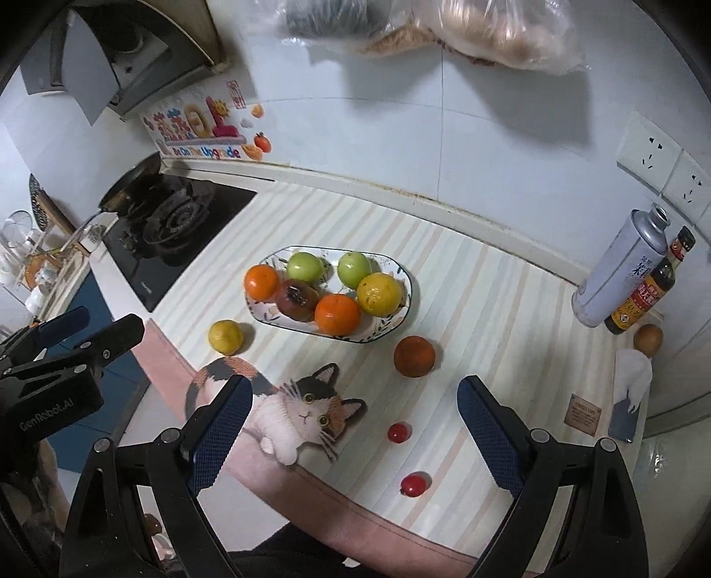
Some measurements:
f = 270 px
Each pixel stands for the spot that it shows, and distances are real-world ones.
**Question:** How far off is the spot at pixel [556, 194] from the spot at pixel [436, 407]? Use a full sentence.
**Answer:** Measured in 3D, the distance from the spot at pixel [436, 407] to the spot at pixel [556, 194] is 36.1 centimetres.

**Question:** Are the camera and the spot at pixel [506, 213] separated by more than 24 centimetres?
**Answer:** Yes

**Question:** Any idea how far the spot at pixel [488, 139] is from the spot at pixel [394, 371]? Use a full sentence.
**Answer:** Measured in 3D, the distance from the spot at pixel [488, 139] to the spot at pixel [394, 371] is 36.4 centimetres.

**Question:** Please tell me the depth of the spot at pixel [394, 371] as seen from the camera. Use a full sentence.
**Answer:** The distance from the camera to the spot at pixel [394, 371] is 37.5 centimetres.

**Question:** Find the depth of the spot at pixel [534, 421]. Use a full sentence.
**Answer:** The spot at pixel [534, 421] appears at a camera distance of 30.0 centimetres.

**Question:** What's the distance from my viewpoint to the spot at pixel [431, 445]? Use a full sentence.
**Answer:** From where the picture was taken, the spot at pixel [431, 445] is about 31.5 centimetres away.

